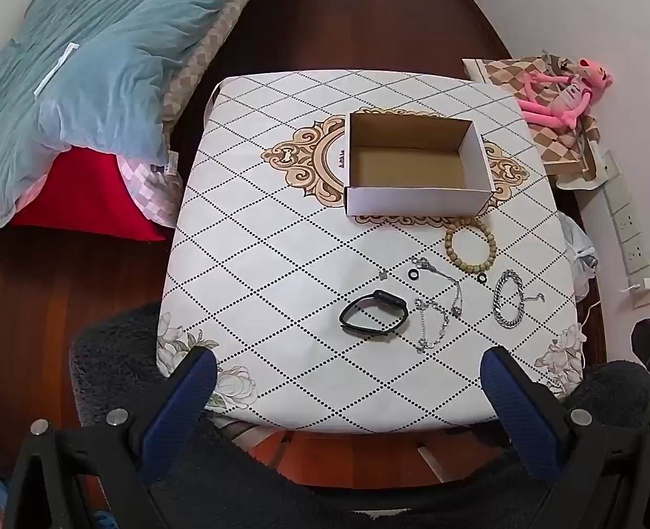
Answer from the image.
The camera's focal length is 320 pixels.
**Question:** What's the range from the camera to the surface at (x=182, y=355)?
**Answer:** 14.5 inches

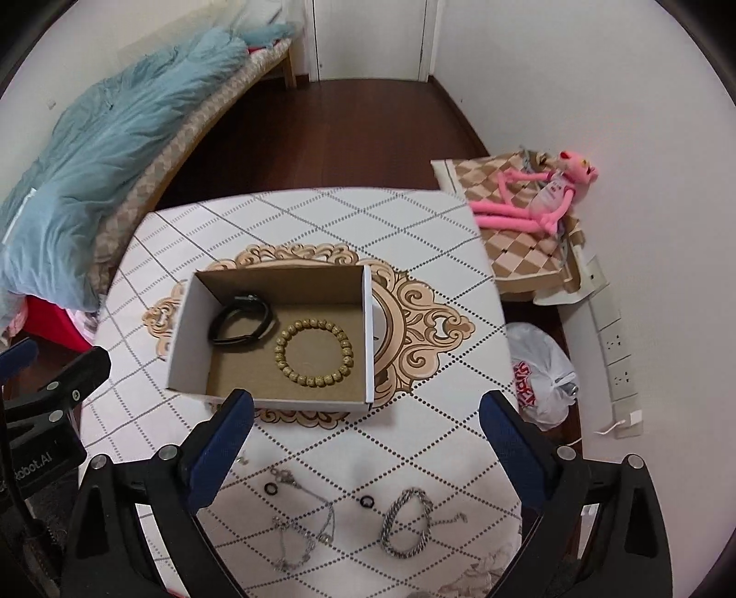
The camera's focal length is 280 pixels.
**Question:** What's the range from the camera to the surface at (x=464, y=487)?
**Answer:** 8.9 inches

